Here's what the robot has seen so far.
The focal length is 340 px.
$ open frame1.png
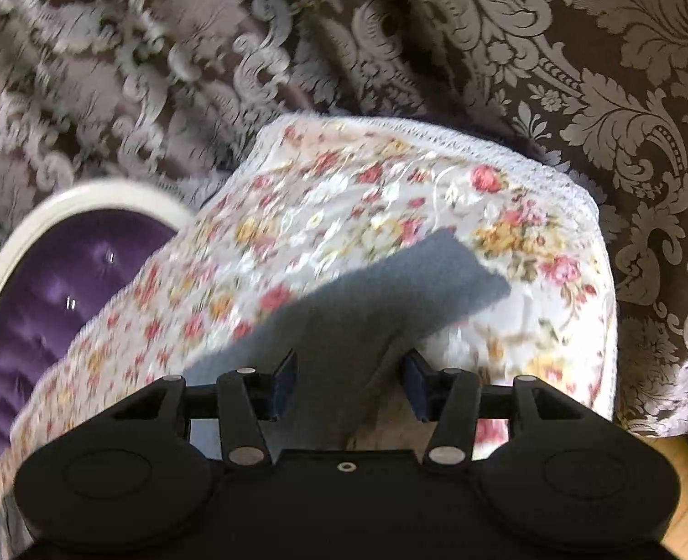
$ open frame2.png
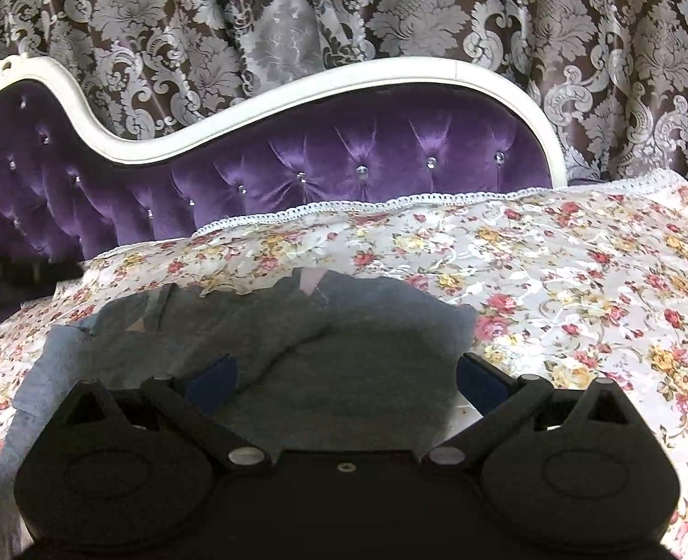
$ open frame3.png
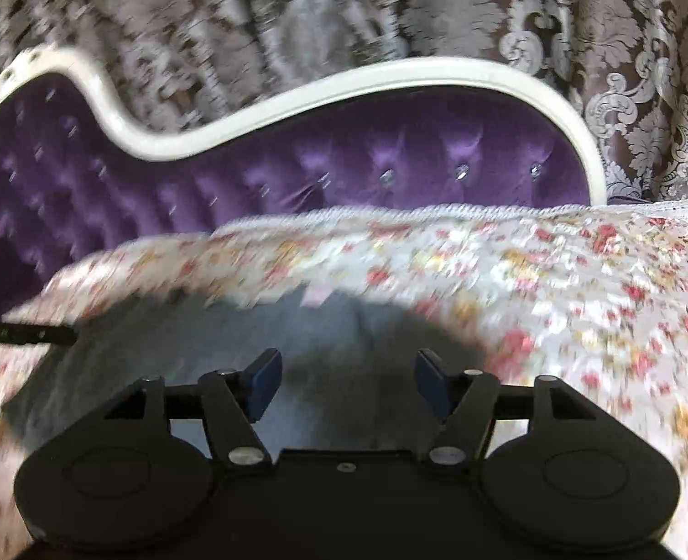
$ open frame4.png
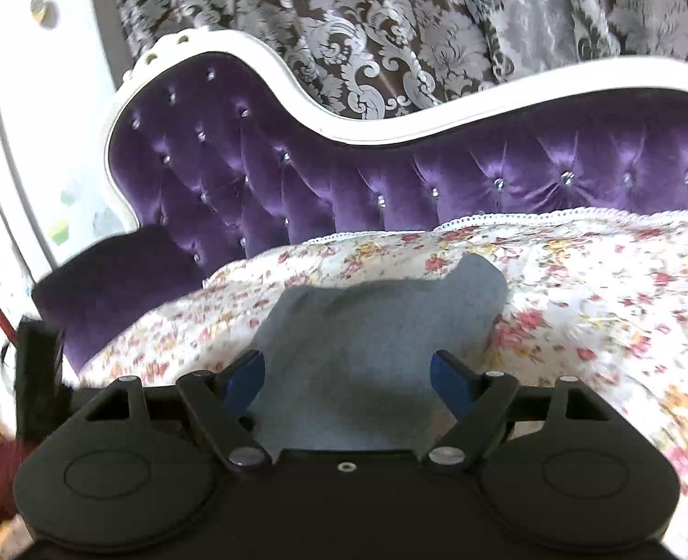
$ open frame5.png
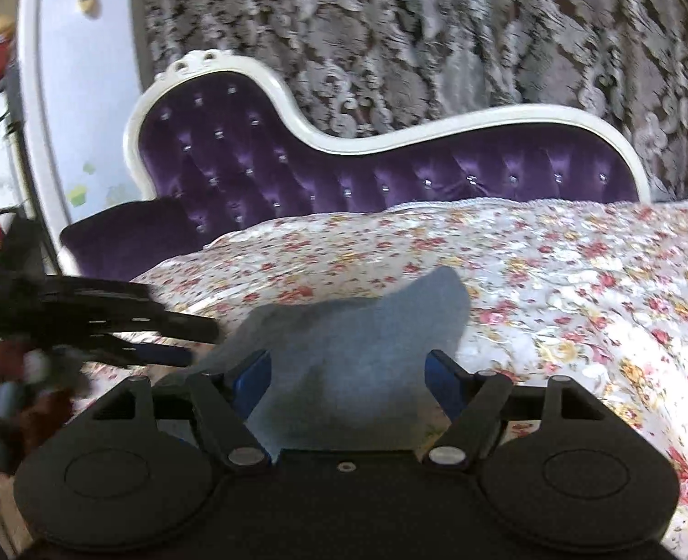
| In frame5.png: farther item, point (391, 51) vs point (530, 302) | Point (391, 51) |
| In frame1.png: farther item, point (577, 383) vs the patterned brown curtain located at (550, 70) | The patterned brown curtain located at (550, 70) |
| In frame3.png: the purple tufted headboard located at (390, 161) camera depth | 16 inches |
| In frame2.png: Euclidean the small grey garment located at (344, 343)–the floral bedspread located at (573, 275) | 8 inches |
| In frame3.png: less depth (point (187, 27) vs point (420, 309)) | Point (420, 309) |
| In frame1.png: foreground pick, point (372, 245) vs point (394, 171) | Point (372, 245) |
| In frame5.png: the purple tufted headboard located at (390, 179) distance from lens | 28 inches |
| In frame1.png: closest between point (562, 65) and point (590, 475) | Point (590, 475) |
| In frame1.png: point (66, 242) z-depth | 14 inches |
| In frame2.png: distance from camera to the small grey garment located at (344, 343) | 9 inches |
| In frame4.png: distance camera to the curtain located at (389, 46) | 17 inches |
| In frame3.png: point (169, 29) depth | 16 inches |
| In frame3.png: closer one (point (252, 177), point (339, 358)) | Point (339, 358) |
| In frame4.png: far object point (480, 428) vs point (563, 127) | Point (563, 127) |
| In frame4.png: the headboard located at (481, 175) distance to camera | 16 inches |
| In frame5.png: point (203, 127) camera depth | 30 inches |
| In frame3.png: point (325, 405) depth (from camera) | 8 inches |
